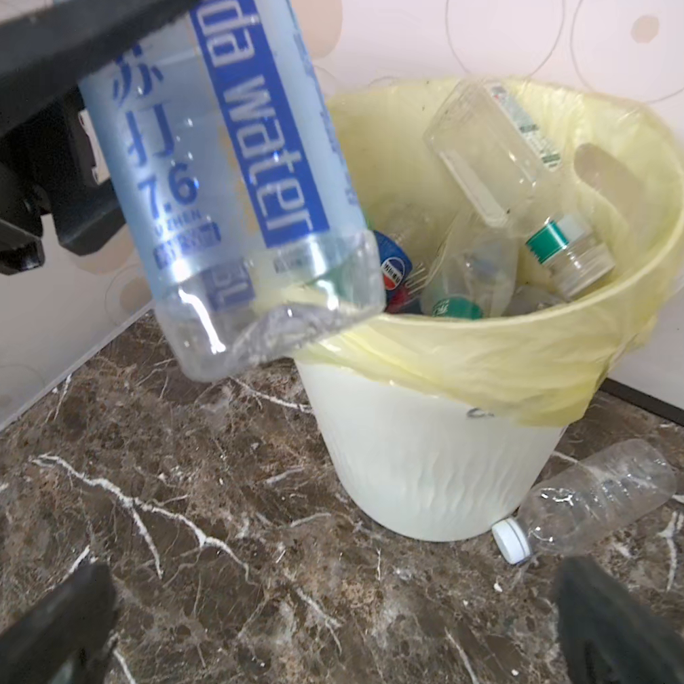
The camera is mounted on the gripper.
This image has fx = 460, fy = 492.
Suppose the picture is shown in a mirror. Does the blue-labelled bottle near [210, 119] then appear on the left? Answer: no
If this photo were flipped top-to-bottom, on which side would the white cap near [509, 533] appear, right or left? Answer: right
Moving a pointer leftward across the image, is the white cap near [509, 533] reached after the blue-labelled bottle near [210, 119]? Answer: no
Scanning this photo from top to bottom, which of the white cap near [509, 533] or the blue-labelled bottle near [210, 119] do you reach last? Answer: the white cap
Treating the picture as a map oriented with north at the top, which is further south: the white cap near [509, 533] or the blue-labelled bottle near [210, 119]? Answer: the white cap
